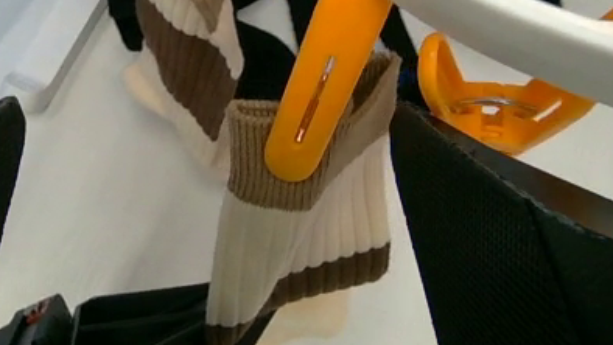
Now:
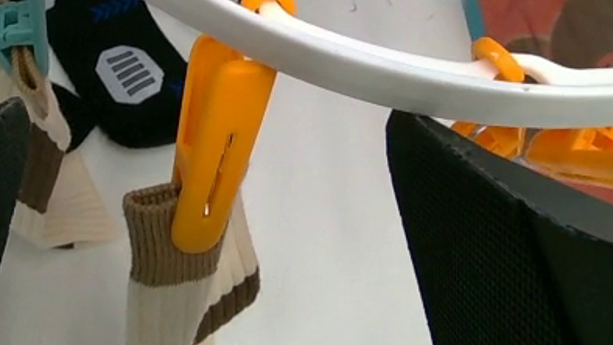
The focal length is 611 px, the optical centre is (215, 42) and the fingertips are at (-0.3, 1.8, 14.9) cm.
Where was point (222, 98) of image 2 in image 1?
[325, 15]
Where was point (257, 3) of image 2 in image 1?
out of view
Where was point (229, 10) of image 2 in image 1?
out of view
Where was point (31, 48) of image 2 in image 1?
out of view
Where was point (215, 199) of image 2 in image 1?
[309, 127]
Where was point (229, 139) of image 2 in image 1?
[328, 62]
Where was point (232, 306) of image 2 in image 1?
[352, 274]
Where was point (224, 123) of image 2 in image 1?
[325, 44]
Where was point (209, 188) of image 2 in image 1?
[303, 112]
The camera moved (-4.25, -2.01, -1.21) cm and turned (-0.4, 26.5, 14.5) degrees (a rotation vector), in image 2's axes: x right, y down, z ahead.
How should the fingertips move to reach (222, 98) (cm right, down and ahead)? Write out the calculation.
Match in image 1: (325, 15)
Lens distortion: small
Corrected for the turn = (325, 15) rotated by (0.4, -26.5, -14.5) degrees = (28, 19)
Disparity in x = 28 - 222 = -194 px
Pixels from centre = 28 - 215 = -187 px
Depth = (focal length * move right - pixels from centre * move ahead) / disparity = (611 * (-4.25) - (-187) * (-1.21)) / (-194) = (-2596.75 - 226.27) / (-194) = -2823.02 / (-194) = 14.6 cm
Right of the camera = (x - centre x) * depth / focal length = (222 - 215) * 14.6 / 611 = 0.2 cm
Down from the camera = (y - centre y) * depth / focal length = (98 - 42) * 14.6 / 611 = 1.3 cm
Offset = (right, down, depth) - fingertips = (0.2, 1.3, 14.6) - (-0.3, 1.8, 14.9) = (0.5, -0.5, -0.3) cm
Would closing now pinch that exact spot? yes
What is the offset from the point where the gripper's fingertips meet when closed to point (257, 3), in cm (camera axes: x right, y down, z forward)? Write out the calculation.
Match in image 1: out of view, so can't triangulate
Estimated depth: about 13.6 cm
Right of the camera = (x - centre x) * depth / focal length = (257 - 215) * 13.6 / 611 = 0.9 cm
Down from the camera = (y - centre y) * depth / focal length = (3 - 42) * 13.6 / 611 = -0.9 cm
Offset = (right, down, depth) - fingertips = (0.9, -0.9, 13.6) - (-0.3, 1.8, 14.9) = (1.2, -2.7, -1.3) cm
Would closing now pinch that exact spot? no
